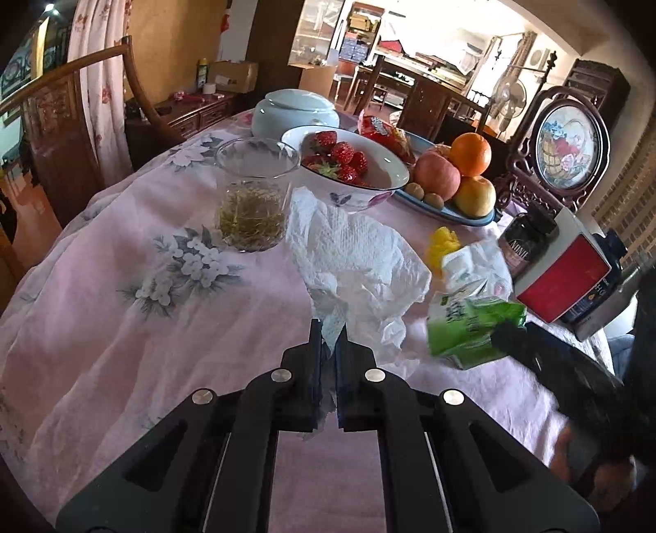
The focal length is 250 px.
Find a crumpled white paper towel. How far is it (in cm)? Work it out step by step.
Location: (361, 263)
Edges: (323, 326), (372, 218)
Apparent size = sqrt((372 - 323)**2 + (326 - 218)**2) = 119 px
True size ~ 5.8 cm
Distance = focal length * true size / apparent size = 250 * 5.8 / 119 = 12.2 cm
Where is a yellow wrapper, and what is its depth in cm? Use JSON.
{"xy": [442, 244], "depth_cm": 26.0}
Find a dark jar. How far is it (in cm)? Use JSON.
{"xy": [525, 242], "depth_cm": 26.6}
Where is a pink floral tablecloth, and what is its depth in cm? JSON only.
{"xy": [144, 327], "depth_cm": 14.8}
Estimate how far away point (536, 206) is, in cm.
24.3
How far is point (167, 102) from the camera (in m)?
1.238
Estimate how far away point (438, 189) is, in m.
0.344
